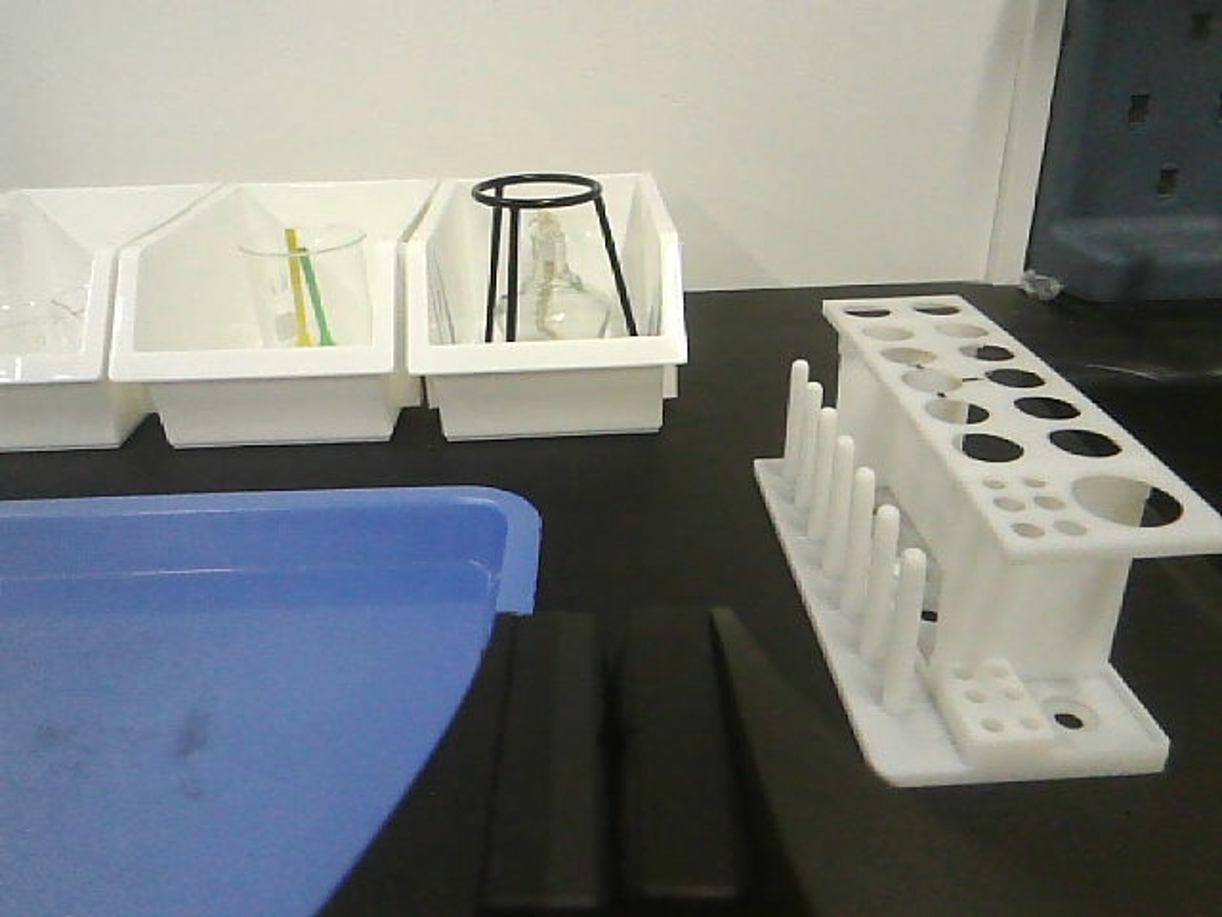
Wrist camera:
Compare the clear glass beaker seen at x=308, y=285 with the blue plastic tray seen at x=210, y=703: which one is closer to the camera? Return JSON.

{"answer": "blue plastic tray"}

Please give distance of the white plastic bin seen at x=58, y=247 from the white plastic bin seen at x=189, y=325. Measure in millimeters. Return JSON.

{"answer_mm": 199}

